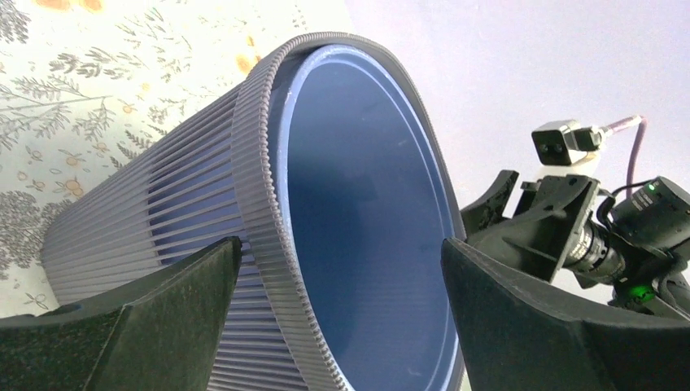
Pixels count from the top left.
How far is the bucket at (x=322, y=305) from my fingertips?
232 mm
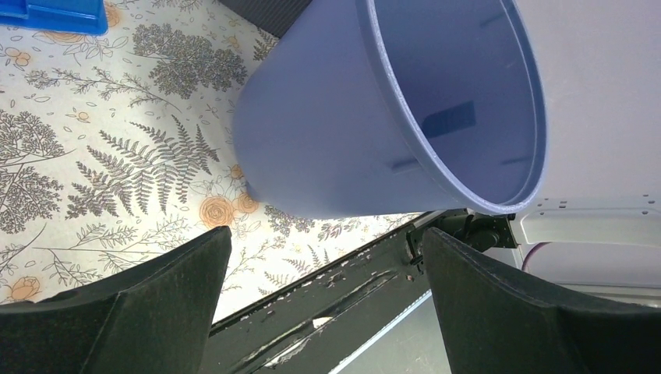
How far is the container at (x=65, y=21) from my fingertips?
347 mm
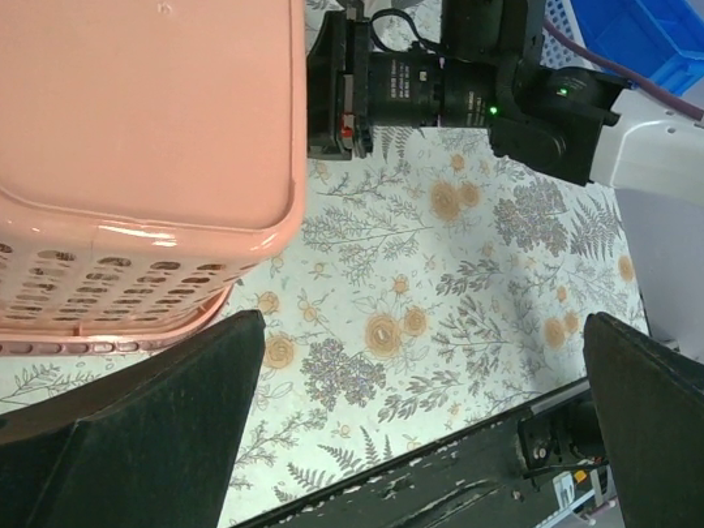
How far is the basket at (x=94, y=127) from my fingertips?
180 mm
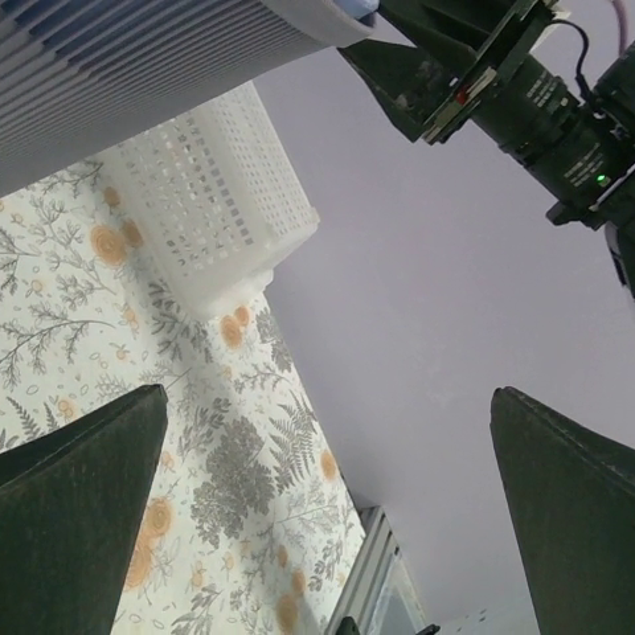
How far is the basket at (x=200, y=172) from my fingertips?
445 mm
